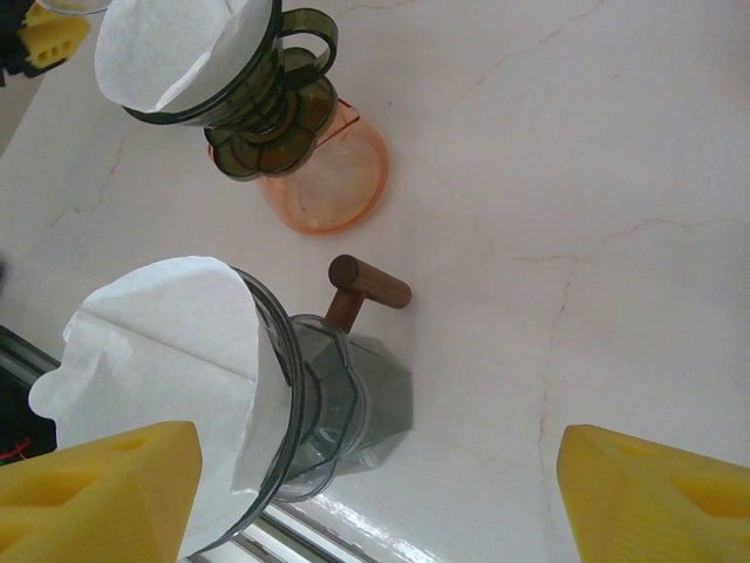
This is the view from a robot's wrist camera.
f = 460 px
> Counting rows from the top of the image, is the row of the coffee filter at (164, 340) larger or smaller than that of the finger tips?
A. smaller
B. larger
A
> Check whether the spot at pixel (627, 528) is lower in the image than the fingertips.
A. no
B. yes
B
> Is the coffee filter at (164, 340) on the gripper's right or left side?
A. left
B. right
A
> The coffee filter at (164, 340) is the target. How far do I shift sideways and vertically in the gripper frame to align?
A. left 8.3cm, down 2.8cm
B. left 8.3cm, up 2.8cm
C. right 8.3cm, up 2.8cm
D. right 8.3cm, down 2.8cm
A
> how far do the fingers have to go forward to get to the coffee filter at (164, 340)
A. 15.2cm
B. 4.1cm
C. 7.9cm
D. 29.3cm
C
